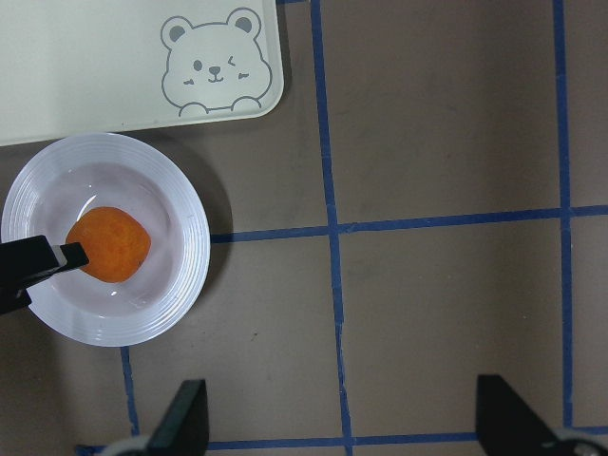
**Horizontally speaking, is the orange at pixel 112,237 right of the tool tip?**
No

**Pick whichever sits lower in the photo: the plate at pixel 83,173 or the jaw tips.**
The jaw tips

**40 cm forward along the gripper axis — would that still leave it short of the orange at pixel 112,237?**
No

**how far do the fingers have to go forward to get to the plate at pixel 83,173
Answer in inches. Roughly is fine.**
About 12 in

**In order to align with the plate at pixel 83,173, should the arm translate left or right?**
Left

